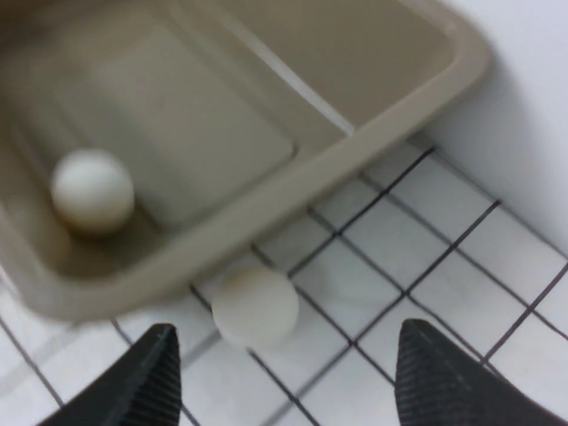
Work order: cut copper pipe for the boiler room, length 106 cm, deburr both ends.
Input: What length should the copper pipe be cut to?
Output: 106 cm
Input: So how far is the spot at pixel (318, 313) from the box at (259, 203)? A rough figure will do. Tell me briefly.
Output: Roughly 0.10 m.
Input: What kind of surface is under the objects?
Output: A white surface with dark grid lines
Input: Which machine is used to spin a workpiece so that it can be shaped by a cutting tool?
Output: A lathe
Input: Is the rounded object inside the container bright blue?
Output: No, the rounded object inside the container is whitish.
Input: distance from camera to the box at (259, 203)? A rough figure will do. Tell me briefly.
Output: I'd say 0.20 m.
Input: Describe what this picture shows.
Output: A blurry close-up shows a grey-brown open container with a pale rounded object in it, another pale round object just outside it, and two dark gripper tips at the bottom edge.
